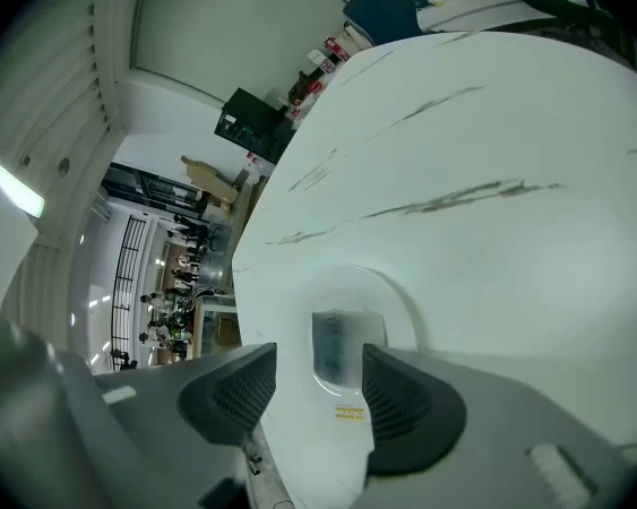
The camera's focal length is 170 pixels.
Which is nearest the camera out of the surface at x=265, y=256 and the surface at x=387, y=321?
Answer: the surface at x=387, y=321
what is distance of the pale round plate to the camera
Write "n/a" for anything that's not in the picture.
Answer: about 16.5 cm
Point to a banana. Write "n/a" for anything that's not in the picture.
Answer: n/a
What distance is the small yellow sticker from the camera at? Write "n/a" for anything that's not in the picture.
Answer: about 13.1 cm
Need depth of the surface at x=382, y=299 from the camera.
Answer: about 14.1 cm
